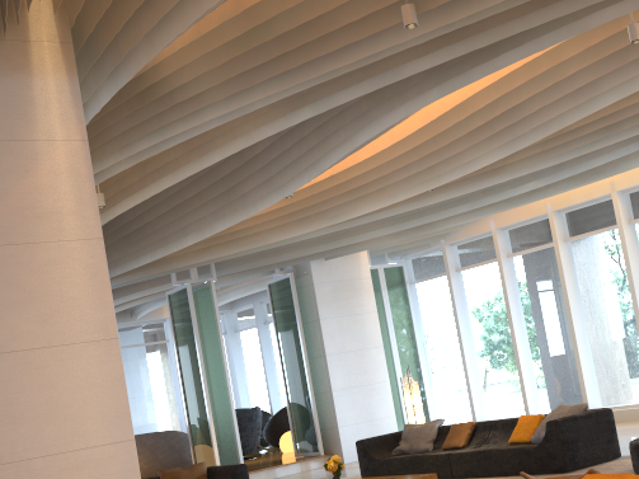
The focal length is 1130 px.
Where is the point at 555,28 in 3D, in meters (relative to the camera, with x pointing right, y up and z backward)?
(1.69, 1.51, -8.03)

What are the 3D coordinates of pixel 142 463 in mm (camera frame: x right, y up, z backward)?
(-3150, -4007, -20308)

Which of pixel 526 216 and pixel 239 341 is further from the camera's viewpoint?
pixel 239 341

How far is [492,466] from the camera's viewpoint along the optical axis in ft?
41.2

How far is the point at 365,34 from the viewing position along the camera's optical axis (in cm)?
750

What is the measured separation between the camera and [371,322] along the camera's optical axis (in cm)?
1997

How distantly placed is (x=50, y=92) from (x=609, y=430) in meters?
7.54

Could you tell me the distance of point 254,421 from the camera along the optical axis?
22194mm

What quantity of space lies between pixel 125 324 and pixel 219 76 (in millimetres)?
17987

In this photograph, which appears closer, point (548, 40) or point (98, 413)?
point (98, 413)

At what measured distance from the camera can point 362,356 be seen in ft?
64.7

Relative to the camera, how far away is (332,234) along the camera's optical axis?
58.3 feet

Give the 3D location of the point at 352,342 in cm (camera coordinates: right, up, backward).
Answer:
(58, -180, -1966)

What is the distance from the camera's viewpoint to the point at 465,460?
42.4 ft

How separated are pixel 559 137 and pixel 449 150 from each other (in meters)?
1.40

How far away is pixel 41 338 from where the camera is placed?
6.73 metres

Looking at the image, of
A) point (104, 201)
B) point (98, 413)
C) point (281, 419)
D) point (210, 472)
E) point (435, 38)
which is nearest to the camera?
point (98, 413)

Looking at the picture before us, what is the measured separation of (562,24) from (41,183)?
375 centimetres

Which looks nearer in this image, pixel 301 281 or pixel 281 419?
pixel 301 281

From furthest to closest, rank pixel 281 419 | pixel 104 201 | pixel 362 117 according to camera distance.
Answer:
1. pixel 281 419
2. pixel 104 201
3. pixel 362 117

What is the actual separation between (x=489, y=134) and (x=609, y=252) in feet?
20.5

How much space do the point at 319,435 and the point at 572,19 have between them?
1249 centimetres

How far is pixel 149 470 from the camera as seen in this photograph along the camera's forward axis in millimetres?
20342
